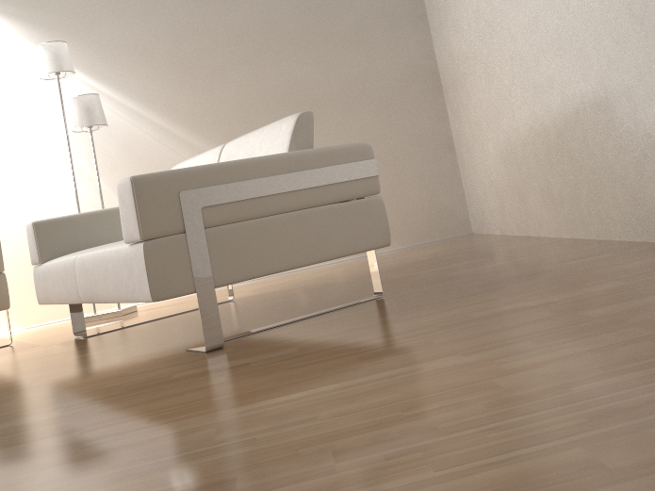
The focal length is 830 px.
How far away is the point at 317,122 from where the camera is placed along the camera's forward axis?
223 inches

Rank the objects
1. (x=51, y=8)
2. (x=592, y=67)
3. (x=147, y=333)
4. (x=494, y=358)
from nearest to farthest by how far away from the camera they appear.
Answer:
(x=494, y=358) < (x=592, y=67) < (x=147, y=333) < (x=51, y=8)

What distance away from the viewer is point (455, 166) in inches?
226

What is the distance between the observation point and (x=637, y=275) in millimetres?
2334

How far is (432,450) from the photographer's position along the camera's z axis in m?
1.21

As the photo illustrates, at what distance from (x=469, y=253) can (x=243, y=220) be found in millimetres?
1788

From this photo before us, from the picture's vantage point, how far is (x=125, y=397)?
219cm

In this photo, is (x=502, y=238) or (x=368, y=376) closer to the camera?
(x=368, y=376)

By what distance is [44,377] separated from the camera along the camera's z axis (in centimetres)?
292

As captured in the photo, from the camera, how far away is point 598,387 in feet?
4.32

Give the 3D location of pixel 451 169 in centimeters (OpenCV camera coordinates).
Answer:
(87, -53, 573)

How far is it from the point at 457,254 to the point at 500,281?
142 cm

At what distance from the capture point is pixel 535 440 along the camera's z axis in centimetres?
114

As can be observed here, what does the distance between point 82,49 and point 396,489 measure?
5.03 meters

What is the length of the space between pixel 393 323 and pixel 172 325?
1575 mm

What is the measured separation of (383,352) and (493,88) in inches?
113

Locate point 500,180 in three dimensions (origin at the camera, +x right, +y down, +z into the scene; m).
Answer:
(1.02, -0.38, 4.80)

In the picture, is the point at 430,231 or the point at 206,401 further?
the point at 430,231

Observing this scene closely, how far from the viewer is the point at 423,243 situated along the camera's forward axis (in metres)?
5.72

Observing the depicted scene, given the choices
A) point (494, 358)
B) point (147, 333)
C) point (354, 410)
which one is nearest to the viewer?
point (354, 410)

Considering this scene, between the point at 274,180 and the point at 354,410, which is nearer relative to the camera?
the point at 354,410

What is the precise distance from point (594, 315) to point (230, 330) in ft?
5.11

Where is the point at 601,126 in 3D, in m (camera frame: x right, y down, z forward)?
(1.11, -0.47, 3.23)
